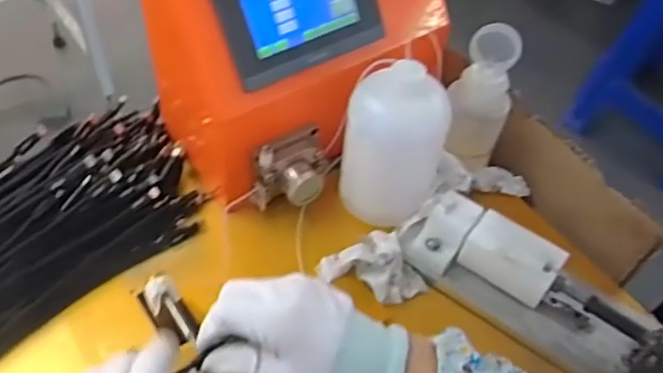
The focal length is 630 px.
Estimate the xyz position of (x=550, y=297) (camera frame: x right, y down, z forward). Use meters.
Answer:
(0.171, 0.088, 0.496)

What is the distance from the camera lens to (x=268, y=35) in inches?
19.02

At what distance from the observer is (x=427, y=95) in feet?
1.59

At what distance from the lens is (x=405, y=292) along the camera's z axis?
1.663 ft

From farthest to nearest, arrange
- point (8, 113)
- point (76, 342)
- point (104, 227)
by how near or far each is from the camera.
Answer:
point (8, 113) > point (104, 227) > point (76, 342)

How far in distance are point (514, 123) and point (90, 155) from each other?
0.39m

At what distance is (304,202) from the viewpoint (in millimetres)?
530

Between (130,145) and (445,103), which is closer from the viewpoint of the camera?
(445,103)

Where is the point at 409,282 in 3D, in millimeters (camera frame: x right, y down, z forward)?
(63, 79, 511)

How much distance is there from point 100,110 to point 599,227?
147.3 cm

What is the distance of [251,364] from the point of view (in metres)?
0.37

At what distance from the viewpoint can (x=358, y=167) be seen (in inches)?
20.54

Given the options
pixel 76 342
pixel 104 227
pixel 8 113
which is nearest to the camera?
pixel 76 342

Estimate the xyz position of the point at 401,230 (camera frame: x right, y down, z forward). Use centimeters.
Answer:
(6.0, 3.8, 54.3)

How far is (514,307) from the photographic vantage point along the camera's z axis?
0.49 meters

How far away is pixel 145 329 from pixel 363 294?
0.17 m

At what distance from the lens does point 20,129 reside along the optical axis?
5.365ft

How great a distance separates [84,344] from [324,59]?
292 millimetres

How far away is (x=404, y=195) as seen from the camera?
53.5cm

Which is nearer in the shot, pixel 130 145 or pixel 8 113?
pixel 130 145

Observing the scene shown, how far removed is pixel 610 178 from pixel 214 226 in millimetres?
1443

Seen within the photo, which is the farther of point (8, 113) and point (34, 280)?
point (8, 113)

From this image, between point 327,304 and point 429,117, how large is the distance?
0.19 meters
